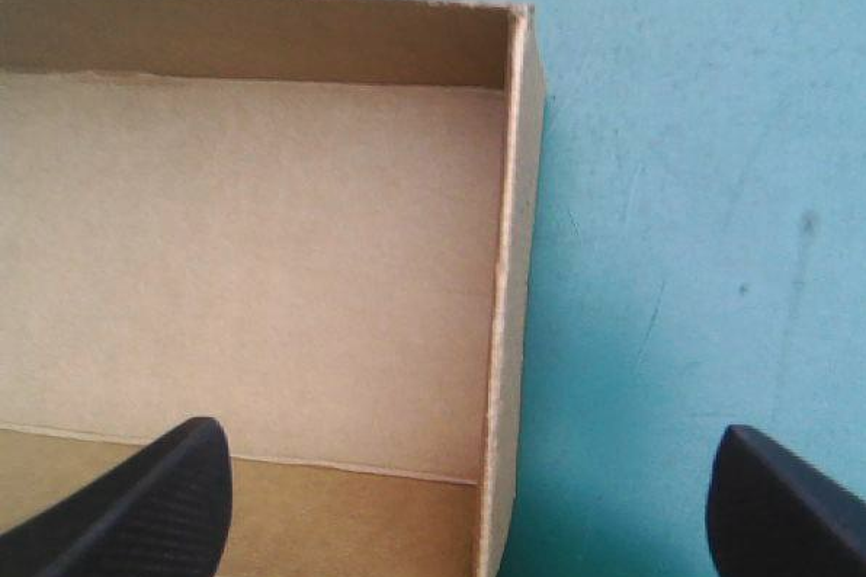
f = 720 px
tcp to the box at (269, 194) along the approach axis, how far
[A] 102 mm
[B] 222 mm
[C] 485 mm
B
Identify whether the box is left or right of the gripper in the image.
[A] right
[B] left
B
